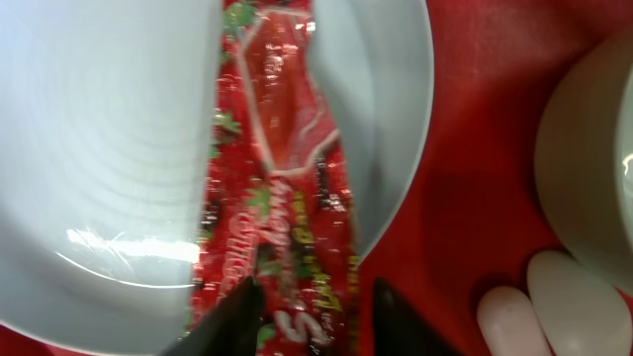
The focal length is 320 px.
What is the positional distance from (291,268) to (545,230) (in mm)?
105

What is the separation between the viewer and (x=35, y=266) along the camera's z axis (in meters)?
0.116

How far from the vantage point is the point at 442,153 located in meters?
0.124

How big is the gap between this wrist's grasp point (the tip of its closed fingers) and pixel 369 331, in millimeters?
44

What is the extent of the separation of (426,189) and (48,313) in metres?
0.140

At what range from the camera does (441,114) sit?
12.4 centimetres

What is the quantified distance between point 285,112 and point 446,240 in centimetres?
8.0

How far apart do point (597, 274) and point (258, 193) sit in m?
0.124

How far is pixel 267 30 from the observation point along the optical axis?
0.343 ft

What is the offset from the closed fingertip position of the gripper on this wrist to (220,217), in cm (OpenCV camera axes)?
(-2.8, -2.2, 0.2)

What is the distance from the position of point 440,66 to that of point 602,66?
0.049 m

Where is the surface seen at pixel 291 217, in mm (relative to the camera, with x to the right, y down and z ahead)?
(-7, 11, 93)

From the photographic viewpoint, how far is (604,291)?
12.3cm

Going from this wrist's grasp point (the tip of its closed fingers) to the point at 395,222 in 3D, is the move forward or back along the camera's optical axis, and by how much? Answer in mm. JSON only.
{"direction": "forward", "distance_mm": 30}

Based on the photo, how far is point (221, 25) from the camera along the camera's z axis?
0.117m

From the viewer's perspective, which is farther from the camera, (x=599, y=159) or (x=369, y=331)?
(x=369, y=331)

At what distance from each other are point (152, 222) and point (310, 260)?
0.216 feet

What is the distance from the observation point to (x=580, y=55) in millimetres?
124

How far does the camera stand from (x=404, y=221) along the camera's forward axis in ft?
0.410

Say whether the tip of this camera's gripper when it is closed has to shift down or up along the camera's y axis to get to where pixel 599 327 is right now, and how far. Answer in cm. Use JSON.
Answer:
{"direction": "down", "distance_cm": 2.4}

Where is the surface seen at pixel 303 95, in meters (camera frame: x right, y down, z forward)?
(-0.004, -0.026, 0.101)

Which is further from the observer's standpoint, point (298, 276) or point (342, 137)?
point (342, 137)

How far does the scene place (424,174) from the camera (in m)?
0.125

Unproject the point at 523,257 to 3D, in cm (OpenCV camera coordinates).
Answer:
(8.2, 3.1, 12.6)
